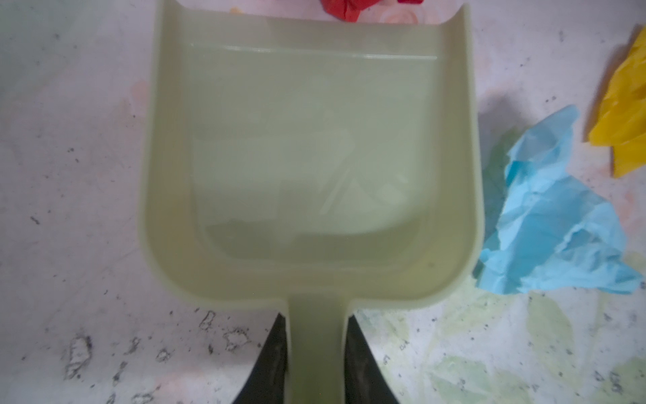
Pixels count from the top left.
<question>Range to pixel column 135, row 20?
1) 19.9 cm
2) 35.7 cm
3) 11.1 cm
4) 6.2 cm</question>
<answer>3</answer>
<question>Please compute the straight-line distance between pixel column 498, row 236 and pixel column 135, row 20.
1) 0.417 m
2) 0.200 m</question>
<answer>2</answer>
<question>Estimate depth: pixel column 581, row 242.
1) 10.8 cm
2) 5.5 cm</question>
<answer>1</answer>
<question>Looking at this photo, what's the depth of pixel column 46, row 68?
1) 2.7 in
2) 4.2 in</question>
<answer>2</answer>
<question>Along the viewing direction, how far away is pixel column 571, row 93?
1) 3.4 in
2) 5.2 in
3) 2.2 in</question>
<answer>2</answer>
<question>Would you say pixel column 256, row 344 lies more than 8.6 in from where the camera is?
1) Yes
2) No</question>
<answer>2</answer>
